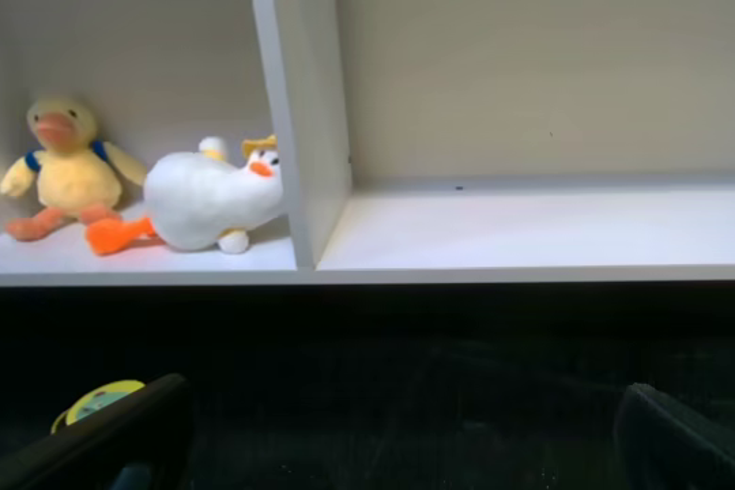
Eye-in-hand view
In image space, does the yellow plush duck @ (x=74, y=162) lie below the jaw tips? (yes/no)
no
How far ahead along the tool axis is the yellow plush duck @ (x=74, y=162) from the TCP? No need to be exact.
31 centimetres
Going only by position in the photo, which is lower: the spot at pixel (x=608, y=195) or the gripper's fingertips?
the gripper's fingertips
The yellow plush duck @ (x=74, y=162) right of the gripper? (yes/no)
no
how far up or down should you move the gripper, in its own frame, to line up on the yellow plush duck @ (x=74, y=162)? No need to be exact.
down by 5 centimetres
